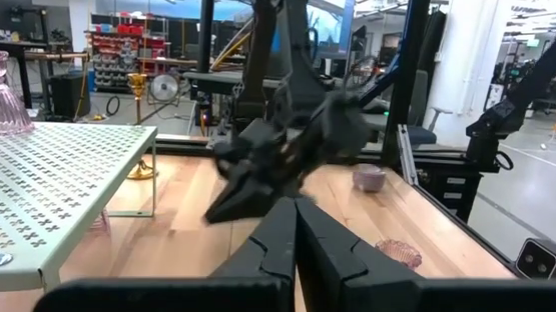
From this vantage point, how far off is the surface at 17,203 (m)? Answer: 0.199
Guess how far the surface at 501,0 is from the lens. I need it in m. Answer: 2.709
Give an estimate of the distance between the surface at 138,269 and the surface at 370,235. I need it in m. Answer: 0.249
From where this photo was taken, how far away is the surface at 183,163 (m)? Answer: 0.511
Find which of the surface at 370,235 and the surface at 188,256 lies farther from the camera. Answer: surface at 370,235
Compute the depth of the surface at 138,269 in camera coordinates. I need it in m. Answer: 0.303
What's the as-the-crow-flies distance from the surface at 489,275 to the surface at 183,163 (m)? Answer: 0.418
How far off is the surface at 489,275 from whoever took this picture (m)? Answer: 0.328
